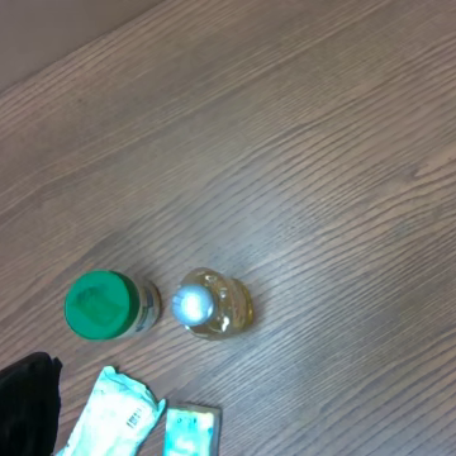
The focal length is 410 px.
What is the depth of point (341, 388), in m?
0.435
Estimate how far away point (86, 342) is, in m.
0.466
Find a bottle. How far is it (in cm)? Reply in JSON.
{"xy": [110, 304], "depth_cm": 38.6}
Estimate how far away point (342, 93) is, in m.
0.501
